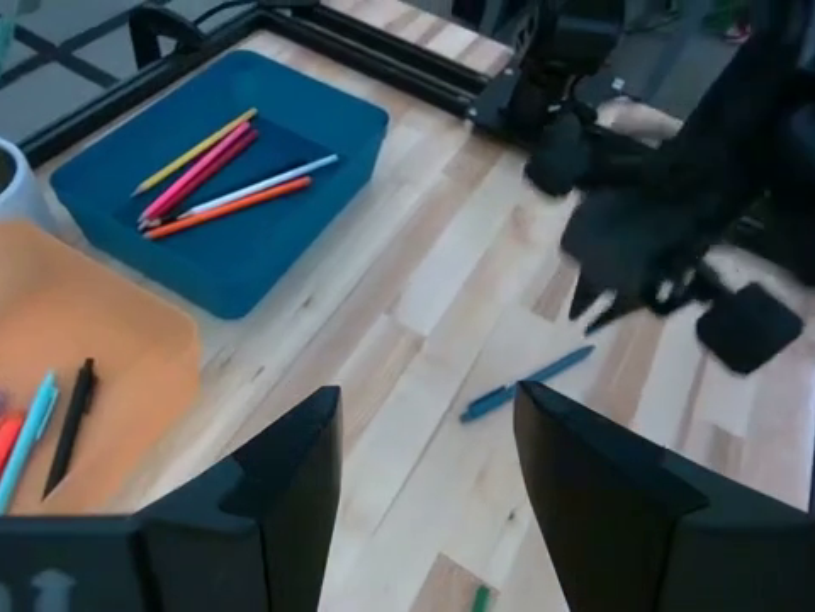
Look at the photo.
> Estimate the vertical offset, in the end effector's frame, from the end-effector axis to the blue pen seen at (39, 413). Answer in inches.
Down: 5.6 inches.
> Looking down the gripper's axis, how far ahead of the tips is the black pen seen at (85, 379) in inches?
10.3 inches.
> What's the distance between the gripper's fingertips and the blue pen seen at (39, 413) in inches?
14.5 inches.
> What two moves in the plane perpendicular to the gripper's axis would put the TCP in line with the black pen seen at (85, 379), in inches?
Left: 8.8 inches; down: 5.0 inches.
